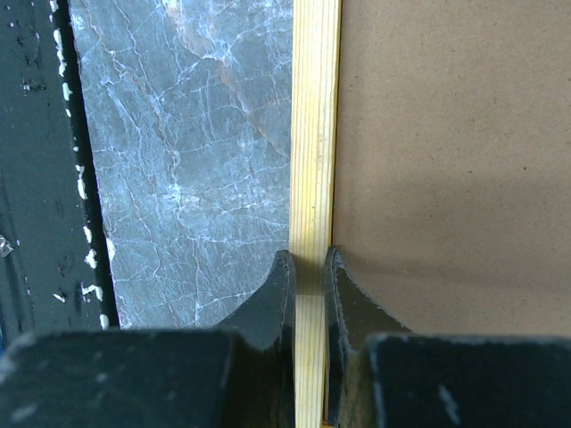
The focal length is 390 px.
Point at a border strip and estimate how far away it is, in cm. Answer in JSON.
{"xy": [316, 134], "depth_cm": 13.4}
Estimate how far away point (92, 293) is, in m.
0.184
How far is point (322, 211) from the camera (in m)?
0.142
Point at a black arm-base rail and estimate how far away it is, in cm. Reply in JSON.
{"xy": [21, 178], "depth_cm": 17.3}
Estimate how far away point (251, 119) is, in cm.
15.4
